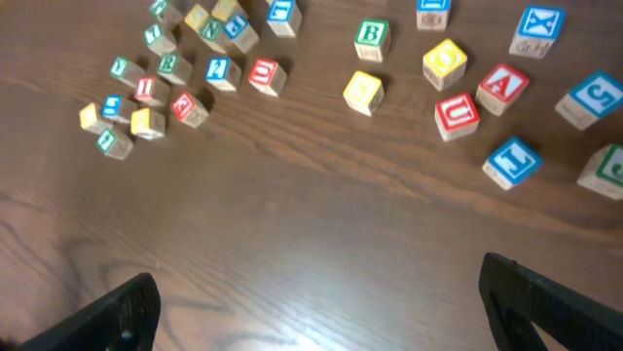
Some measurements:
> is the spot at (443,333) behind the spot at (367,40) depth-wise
Nope
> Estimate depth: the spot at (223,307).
Around 14.1 inches
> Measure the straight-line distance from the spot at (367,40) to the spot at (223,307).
Around 13.1 inches
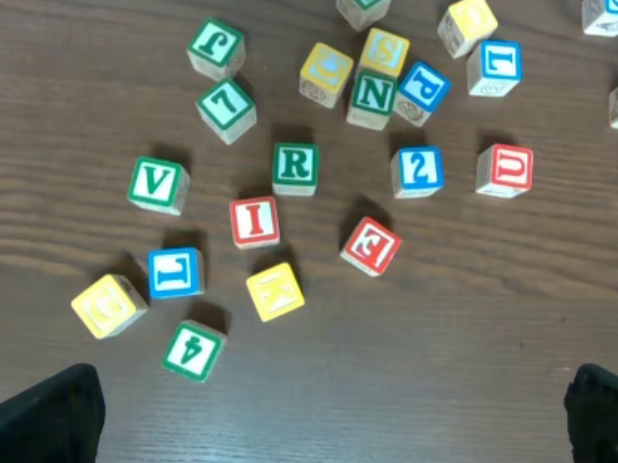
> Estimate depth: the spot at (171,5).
Around 14.7 inches
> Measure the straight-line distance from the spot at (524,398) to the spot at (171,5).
Around 15.6 inches
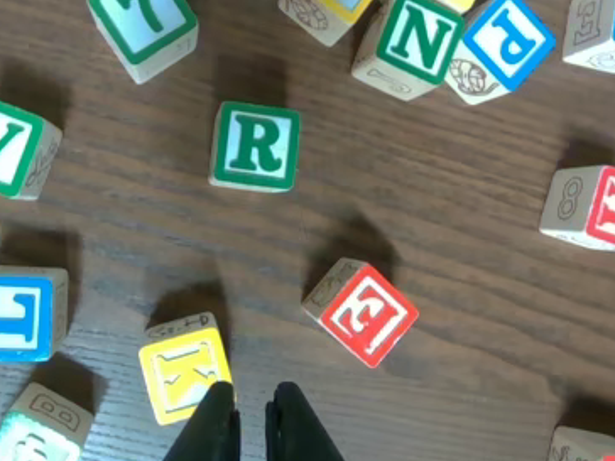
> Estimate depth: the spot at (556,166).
Around 10.4 inches
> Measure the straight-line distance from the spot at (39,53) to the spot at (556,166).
Around 9.1 inches
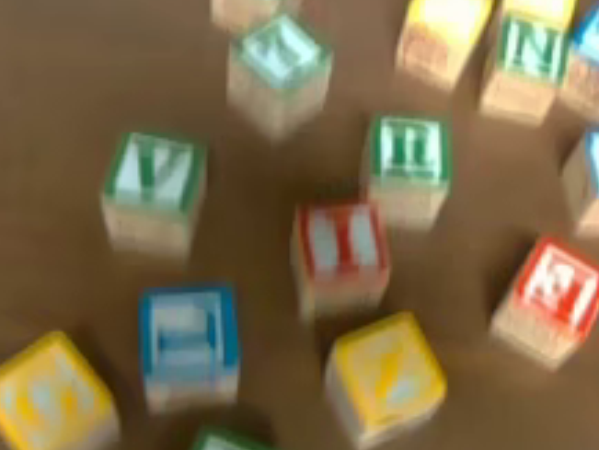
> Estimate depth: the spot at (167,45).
Around 15.2 inches
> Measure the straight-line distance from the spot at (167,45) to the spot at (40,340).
Around 5.3 inches
